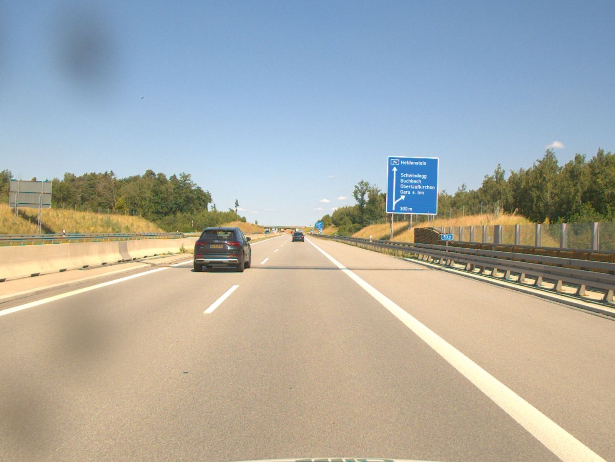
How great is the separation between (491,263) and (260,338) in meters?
13.9

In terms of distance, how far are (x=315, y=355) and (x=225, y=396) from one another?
6.91 ft

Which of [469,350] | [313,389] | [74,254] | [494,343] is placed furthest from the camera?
[74,254]

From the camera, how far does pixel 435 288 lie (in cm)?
1706

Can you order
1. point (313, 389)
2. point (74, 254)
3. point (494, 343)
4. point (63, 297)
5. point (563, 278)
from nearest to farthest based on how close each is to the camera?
1. point (313, 389)
2. point (494, 343)
3. point (63, 297)
4. point (563, 278)
5. point (74, 254)

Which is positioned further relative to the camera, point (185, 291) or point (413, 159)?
point (413, 159)

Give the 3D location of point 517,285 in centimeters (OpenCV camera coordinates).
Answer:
(590, 145, 1738)

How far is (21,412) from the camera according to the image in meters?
5.22

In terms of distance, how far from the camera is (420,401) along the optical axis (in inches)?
226

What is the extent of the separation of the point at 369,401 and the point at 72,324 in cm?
624

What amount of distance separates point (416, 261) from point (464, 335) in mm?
22480

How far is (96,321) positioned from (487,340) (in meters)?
6.27

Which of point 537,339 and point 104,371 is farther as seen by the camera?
point 537,339

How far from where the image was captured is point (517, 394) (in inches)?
234

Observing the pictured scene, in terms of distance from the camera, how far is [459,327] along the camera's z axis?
33.2 ft

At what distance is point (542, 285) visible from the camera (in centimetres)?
1705

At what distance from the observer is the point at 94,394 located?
19.0 ft

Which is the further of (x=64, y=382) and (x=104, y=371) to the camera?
(x=104, y=371)

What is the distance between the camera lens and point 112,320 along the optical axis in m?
10.4

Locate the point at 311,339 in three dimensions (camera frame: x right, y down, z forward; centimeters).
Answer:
(5, 146, 883)

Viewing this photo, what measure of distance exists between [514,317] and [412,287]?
19.4ft

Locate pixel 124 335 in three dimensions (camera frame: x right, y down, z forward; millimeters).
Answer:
(-2632, 1428, 8964)

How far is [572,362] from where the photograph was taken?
742cm
